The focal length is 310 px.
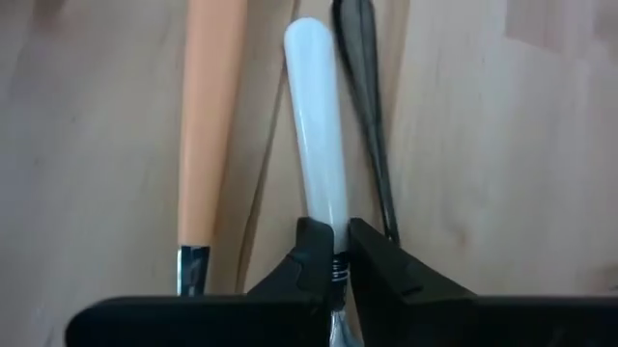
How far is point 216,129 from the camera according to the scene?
0.324 ft

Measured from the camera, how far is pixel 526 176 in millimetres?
125

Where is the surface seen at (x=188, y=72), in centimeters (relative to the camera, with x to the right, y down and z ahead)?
(-3.9, -3.3, 9.9)

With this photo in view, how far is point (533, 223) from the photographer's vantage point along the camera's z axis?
0.12 meters

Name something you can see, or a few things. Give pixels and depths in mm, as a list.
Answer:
- white-handled utensil (317, 115): 109 mm
- black handle (362, 96): 115 mm
- orange handle (209, 125): 98 mm

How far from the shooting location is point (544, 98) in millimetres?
130

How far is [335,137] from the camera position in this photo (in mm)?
110

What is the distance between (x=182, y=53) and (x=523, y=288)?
0.15 metres

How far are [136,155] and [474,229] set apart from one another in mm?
125

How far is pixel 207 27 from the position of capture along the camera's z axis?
100 millimetres

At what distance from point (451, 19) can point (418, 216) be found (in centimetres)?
8.1

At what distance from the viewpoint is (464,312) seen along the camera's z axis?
0.04 m

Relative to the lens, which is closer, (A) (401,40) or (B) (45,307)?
(B) (45,307)

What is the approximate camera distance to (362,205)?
0.11 metres

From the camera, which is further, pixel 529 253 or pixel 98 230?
pixel 529 253

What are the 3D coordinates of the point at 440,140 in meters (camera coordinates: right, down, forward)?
(0.050, -0.014, 0.121)

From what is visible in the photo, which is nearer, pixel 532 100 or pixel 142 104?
pixel 142 104
